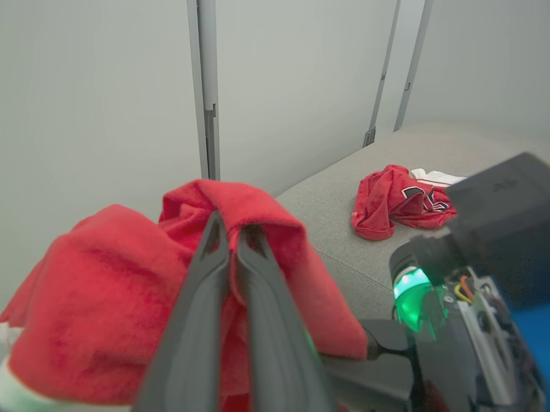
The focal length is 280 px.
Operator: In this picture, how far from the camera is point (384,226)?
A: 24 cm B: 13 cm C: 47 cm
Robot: C
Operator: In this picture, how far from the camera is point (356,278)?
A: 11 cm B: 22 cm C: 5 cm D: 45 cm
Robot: D
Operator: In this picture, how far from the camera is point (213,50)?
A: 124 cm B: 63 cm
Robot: B
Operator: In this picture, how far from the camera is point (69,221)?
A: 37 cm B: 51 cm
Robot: B
